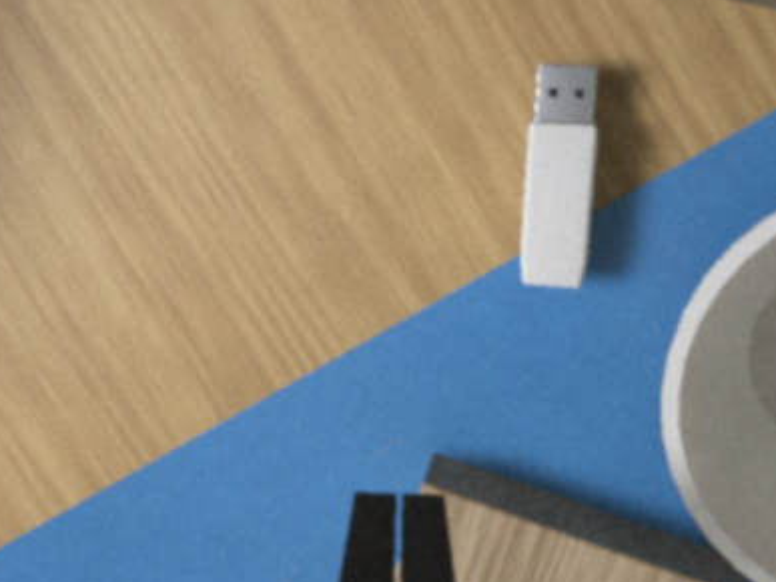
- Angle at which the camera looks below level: 71°
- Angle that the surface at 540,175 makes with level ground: 2°
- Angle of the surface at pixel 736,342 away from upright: 52°
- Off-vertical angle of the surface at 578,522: 0°
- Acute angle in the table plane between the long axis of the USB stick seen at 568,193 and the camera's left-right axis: 88°
